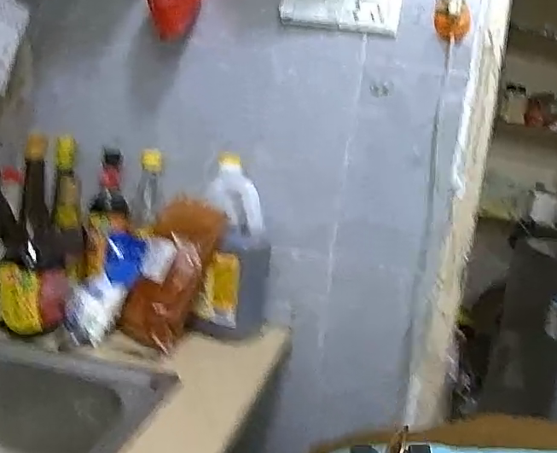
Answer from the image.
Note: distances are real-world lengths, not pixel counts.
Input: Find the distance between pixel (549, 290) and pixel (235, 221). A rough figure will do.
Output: 911 millimeters
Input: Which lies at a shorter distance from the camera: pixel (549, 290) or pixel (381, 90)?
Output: Pixel (381, 90)
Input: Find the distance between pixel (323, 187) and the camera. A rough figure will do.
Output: 773 millimeters
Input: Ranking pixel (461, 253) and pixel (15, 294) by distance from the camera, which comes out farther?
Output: Pixel (461, 253)
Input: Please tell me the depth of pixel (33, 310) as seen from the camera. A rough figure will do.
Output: 641 millimeters
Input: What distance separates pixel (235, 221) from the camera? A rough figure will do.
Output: 721 millimeters
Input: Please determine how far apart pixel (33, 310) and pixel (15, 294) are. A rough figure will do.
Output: 33 millimeters
